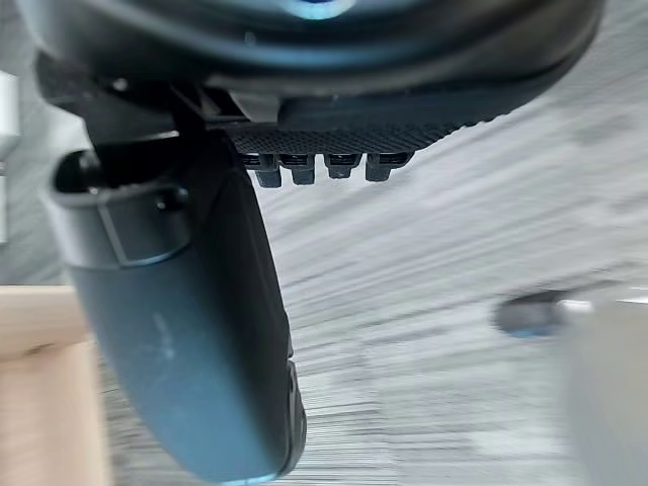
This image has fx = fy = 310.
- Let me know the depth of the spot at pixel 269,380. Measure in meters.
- 0.063 meters
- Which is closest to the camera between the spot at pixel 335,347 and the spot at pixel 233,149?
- The spot at pixel 233,149
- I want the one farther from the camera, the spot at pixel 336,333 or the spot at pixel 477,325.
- The spot at pixel 336,333
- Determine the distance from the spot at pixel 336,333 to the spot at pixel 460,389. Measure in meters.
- 0.268 meters
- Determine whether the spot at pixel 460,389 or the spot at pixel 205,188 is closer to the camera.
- The spot at pixel 205,188
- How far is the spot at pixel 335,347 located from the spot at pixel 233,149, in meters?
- 0.678 meters
